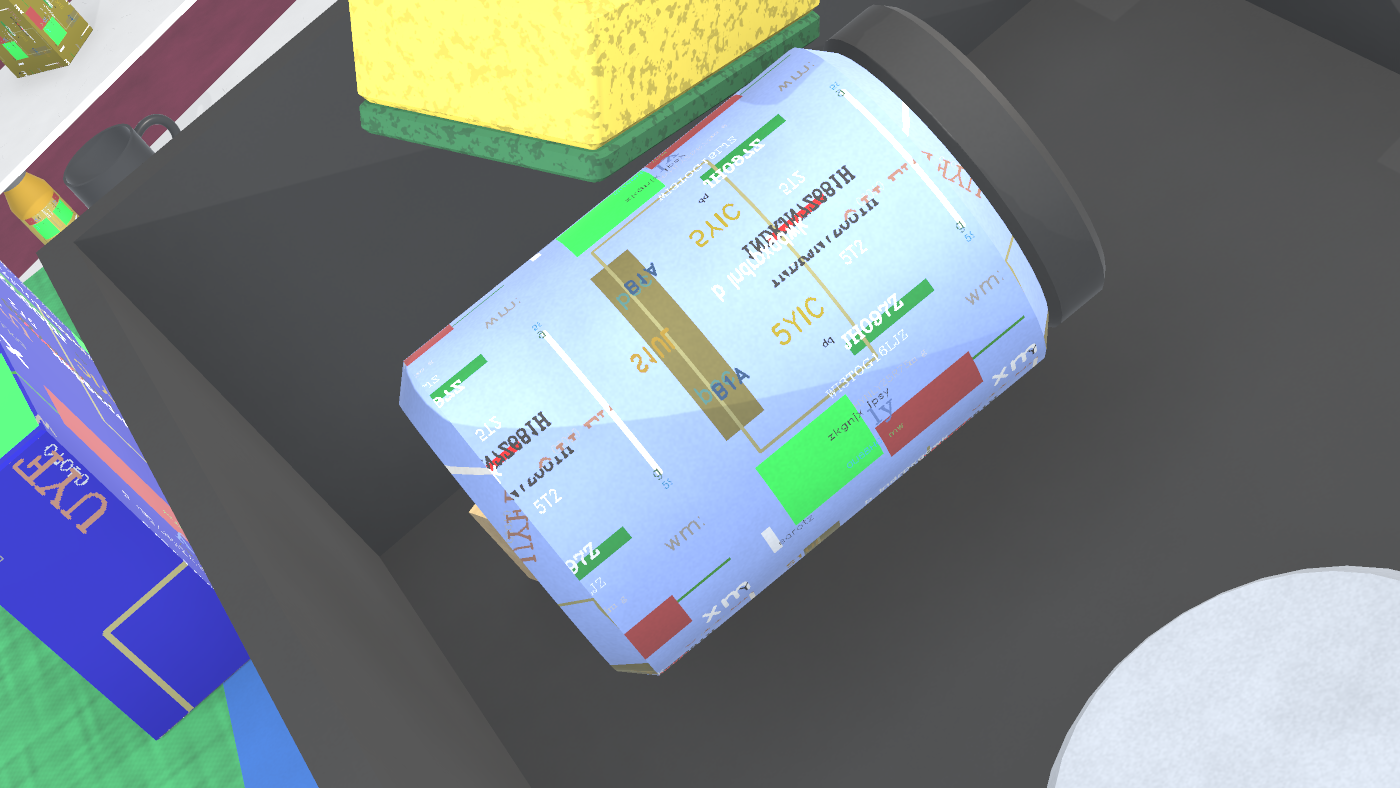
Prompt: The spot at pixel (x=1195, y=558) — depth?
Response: 46.7 centimeters

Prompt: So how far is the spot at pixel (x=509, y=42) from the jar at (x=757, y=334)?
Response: 7.0 centimeters

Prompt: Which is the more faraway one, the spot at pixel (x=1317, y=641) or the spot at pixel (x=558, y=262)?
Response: the spot at pixel (x=558, y=262)

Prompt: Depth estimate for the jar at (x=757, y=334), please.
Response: 44.9 centimeters

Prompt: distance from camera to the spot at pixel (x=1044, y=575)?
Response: 48.4 centimeters

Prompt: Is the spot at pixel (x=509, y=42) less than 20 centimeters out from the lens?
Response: no

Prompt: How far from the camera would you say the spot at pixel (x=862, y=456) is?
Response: 46.4 centimeters

